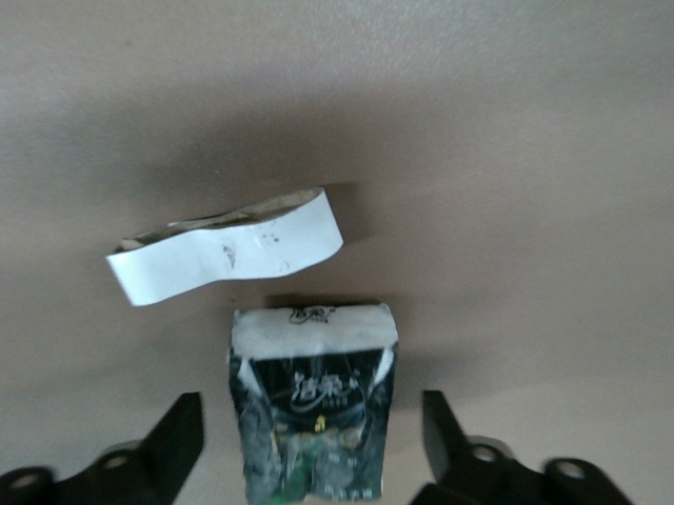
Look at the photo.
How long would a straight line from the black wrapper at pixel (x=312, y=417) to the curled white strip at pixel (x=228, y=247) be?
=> About 0.059 meters.
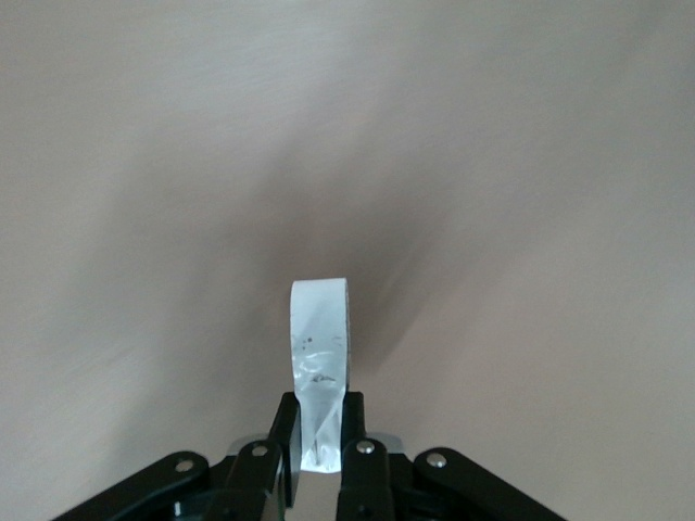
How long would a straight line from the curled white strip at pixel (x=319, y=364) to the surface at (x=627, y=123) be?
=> About 0.165 meters.
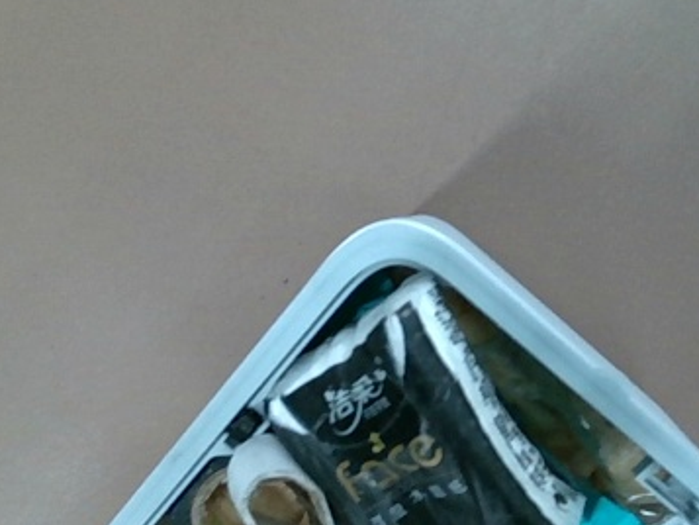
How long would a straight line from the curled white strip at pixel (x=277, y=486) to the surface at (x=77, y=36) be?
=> About 0.217 meters.
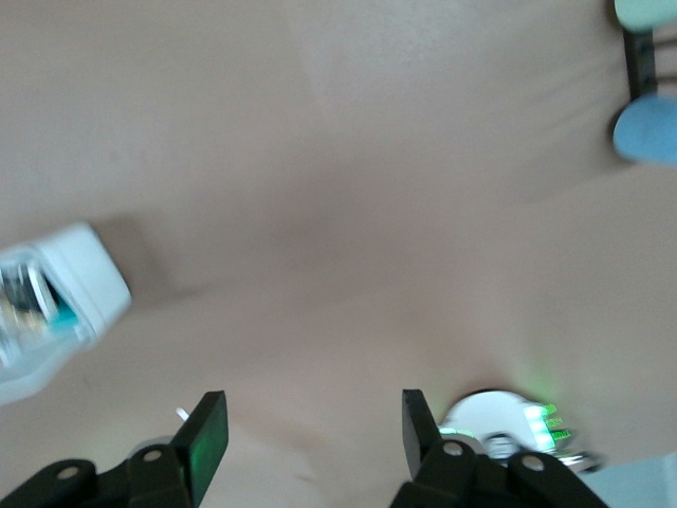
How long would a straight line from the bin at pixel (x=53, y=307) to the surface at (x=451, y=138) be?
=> About 0.576 meters.
